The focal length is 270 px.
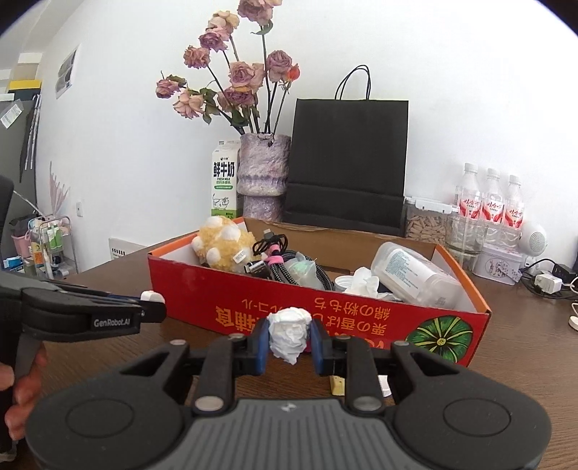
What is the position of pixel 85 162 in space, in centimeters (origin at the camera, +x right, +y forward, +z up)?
(-110.0, 105.7, 52.9)

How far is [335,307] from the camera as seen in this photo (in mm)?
202

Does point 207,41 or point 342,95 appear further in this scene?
point 342,95

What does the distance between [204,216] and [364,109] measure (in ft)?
1.91

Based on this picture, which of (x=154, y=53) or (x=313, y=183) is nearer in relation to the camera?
(x=313, y=183)

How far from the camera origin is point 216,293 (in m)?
0.23

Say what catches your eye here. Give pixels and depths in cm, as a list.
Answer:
- tissue wad (289, 334): 13.5 cm

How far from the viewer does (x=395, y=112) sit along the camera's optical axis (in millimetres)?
440

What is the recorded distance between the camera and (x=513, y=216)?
0.44 m

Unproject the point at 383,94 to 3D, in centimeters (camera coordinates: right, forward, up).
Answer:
(22.3, 52.6, 39.8)

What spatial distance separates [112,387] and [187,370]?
3.0 cm

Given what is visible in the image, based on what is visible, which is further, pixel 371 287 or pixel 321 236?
pixel 321 236

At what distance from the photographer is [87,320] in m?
0.11

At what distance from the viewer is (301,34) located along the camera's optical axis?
53.8 cm

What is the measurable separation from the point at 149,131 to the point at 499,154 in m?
1.11

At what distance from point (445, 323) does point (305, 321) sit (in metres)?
0.12

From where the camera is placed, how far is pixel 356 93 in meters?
0.54

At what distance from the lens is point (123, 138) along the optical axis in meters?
0.89
